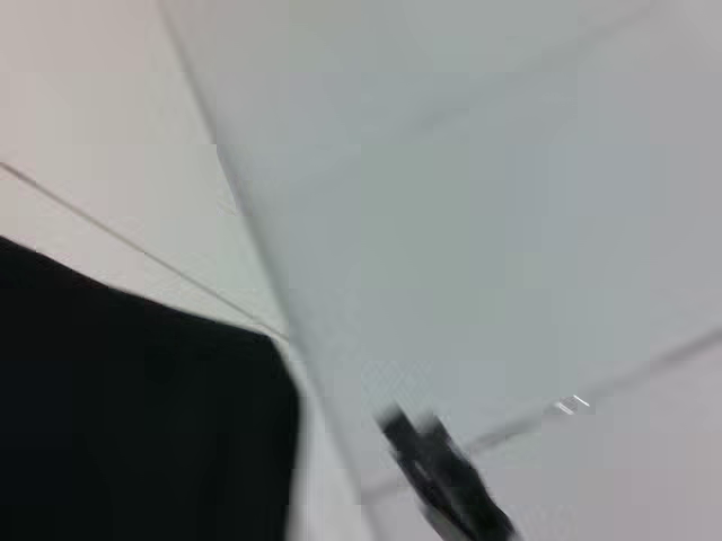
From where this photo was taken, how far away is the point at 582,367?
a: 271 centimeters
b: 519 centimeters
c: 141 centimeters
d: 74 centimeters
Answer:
d
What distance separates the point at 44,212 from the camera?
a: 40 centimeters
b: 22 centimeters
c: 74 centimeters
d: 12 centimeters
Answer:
a
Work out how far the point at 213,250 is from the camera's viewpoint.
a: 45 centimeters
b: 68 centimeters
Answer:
b
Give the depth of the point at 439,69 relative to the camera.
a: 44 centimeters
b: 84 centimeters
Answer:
b
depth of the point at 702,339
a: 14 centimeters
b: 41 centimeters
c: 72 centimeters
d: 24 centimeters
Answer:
c
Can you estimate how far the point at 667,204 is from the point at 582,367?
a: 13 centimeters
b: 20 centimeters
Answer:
b
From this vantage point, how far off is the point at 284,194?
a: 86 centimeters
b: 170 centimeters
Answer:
a
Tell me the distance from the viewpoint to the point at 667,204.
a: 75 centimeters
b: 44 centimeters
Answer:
a
